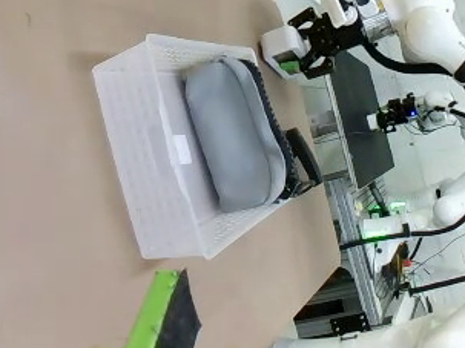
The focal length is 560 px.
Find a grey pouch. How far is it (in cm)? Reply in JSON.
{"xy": [230, 131], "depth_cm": 66.6}
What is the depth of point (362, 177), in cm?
221.5
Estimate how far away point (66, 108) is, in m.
0.47
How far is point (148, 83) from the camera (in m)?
0.49
